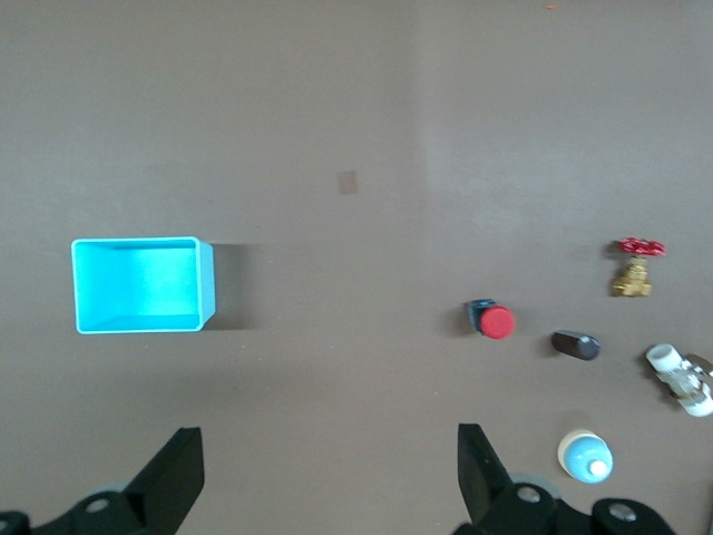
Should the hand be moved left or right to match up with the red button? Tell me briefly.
Right, that's it.
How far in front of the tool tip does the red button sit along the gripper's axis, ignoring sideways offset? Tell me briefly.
0.326 m ahead.
